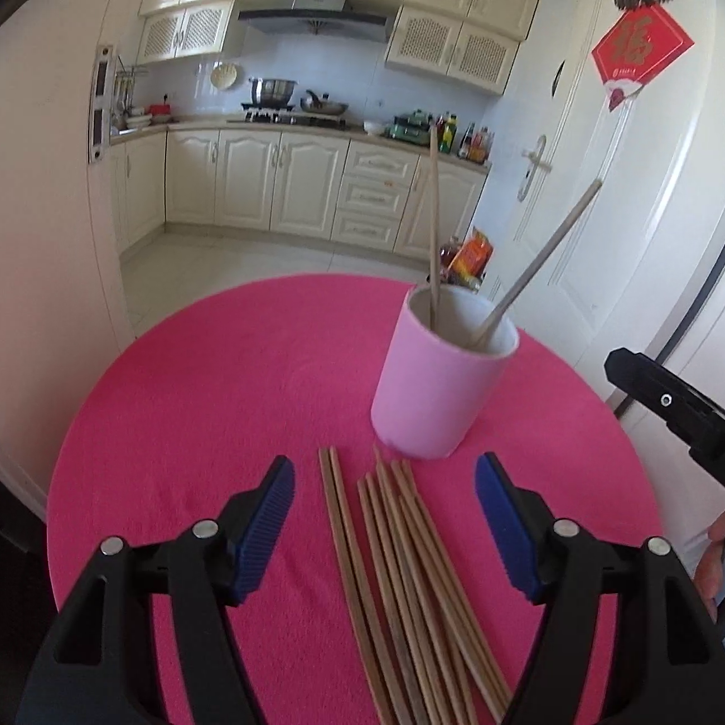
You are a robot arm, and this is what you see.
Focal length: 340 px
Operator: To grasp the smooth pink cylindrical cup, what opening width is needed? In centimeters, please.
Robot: 7 cm
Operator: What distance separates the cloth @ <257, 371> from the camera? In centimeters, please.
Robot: 25 cm
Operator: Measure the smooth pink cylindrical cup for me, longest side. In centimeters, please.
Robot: 12 cm
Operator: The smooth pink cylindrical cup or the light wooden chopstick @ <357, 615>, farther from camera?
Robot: The smooth pink cylindrical cup
